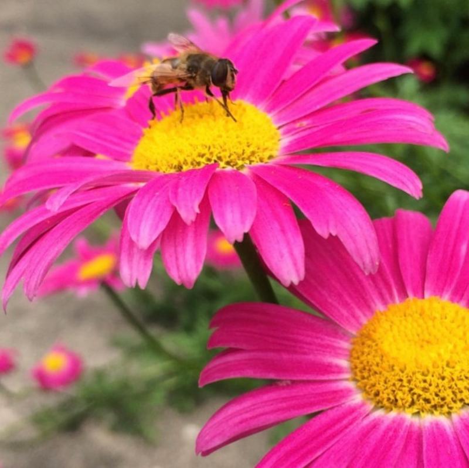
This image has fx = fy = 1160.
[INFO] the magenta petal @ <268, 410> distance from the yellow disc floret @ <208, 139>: 0.039 m
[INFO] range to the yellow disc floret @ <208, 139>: 0.160 m
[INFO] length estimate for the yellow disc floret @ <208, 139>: 0.020 m
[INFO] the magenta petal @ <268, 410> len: 0.020 m
